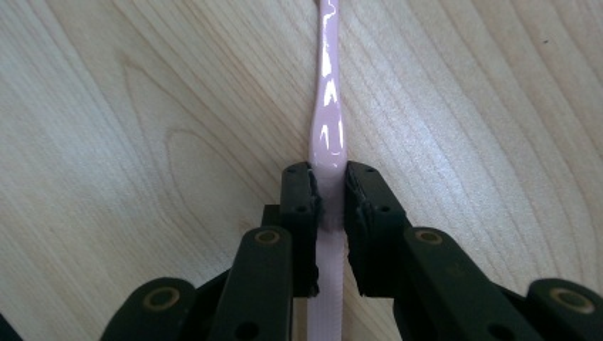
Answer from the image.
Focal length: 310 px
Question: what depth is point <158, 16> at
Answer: around 0.11 meters

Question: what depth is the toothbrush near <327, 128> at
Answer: around 0.10 meters

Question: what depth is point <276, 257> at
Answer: around 0.06 meters

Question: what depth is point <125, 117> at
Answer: around 0.11 meters

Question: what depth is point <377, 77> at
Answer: around 0.11 meters

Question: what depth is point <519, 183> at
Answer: around 0.11 meters

